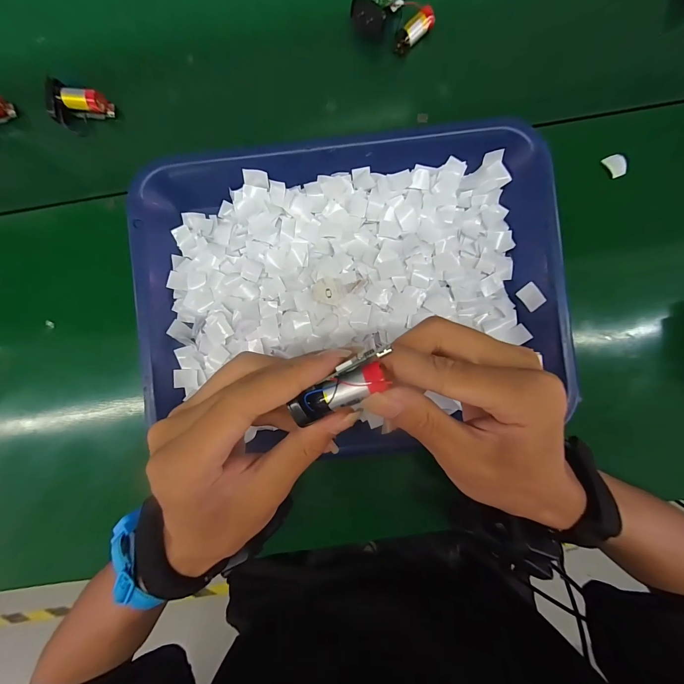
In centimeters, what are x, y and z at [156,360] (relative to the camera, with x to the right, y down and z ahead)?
(-15.0, 1.5, 24.6)

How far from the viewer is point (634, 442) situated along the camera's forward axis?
0.860ft

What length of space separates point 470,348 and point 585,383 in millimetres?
207

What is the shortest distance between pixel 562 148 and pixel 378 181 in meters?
0.459

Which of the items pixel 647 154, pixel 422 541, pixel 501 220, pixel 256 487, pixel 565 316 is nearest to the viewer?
pixel 256 487

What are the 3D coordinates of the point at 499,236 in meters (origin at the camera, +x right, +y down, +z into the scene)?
(0.132, -0.088, 0.255)

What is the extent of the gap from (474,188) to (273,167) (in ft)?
0.558

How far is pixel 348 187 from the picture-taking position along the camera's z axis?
258mm

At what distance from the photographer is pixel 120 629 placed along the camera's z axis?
0.249 meters

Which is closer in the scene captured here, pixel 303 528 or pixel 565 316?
pixel 565 316

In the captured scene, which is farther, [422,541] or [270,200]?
[422,541]

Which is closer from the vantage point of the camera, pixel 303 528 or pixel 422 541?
pixel 303 528

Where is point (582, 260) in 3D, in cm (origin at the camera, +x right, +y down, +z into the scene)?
(41.3, -13.9, 52.2)

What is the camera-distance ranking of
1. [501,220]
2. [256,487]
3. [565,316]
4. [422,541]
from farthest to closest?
[422,541] > [501,220] > [565,316] > [256,487]

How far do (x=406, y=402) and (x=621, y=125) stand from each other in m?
0.583

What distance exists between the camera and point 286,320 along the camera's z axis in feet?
0.846

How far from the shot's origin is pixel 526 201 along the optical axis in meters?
0.248

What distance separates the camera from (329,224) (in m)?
0.262

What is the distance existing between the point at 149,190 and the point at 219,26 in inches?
9.03

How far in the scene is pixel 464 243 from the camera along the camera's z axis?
0.259 m

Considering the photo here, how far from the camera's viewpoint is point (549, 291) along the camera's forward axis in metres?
0.241

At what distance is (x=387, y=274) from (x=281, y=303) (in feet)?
0.305

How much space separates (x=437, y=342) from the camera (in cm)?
15.2
